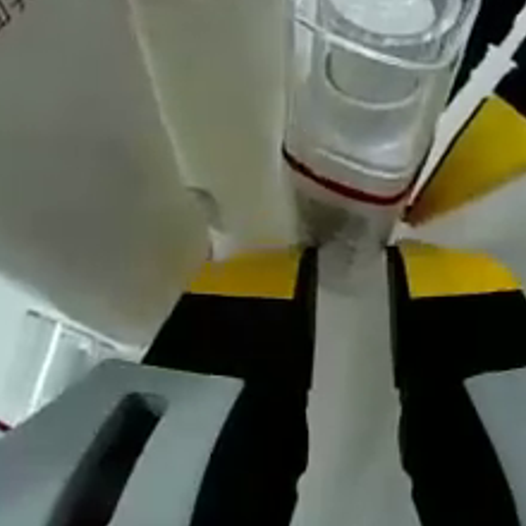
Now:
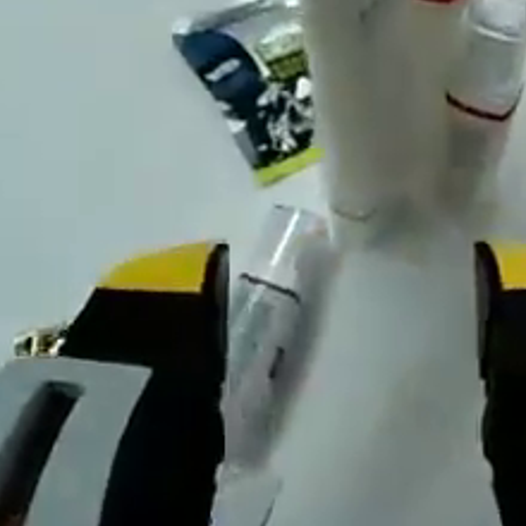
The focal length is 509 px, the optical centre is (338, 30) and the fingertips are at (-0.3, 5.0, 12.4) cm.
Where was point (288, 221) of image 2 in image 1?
[49, 339]
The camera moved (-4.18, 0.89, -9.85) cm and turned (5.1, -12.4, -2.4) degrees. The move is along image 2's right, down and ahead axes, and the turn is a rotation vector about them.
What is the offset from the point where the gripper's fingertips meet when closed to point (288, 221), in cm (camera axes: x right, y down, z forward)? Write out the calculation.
In image 1: (49, 339)
Lens distortion: too large to triangulate
Depth by eye ≈ 21.8 cm
Right of the camera ≈ -2.3 cm
Down from the camera ≈ 8.6 cm
From the fingertips = (right, down, depth) - fingertips = (-2.3, 8.6, 21.8) - (-0.3, 5.0, 12.4) = (-2.0, 3.6, 9.4) cm
Between the fingers? no
